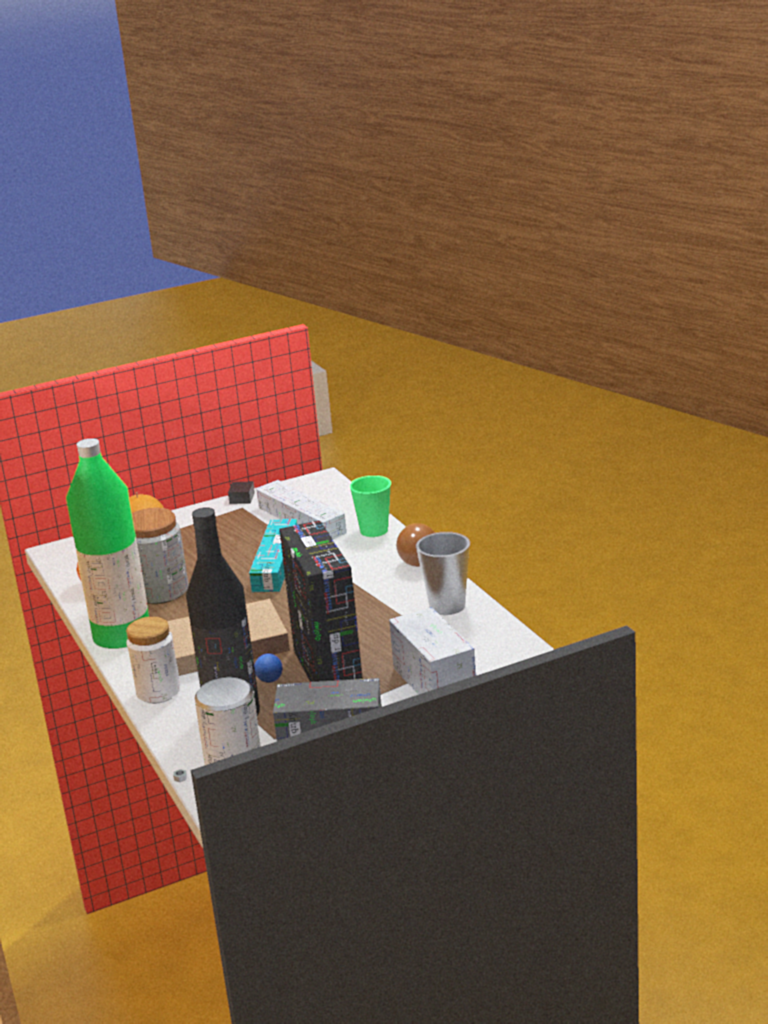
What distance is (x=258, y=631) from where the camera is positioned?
2.184 metres

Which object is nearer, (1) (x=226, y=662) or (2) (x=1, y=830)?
(1) (x=226, y=662)

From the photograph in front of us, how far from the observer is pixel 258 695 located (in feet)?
6.717

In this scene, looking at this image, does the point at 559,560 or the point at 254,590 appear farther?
the point at 559,560

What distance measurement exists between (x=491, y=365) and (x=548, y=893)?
12.219 ft

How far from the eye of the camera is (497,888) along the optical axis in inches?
78.48

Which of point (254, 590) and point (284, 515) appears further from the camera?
point (284, 515)

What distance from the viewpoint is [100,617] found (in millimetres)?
2214

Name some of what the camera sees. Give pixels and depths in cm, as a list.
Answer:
- cup [444,571]: 220.5 cm

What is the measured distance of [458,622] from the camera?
2225 millimetres

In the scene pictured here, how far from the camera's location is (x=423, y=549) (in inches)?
88.60

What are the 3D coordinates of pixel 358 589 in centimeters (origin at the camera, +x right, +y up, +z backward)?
(-3.9, -11.9, -233.9)

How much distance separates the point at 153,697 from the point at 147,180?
17.744ft

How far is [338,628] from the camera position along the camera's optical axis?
6.589 ft

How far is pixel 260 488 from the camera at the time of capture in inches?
103.07

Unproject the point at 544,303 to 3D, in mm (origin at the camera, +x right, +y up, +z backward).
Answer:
(569, 739, -5381)

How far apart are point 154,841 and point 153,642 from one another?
42.47 inches

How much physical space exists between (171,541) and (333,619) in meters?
0.416
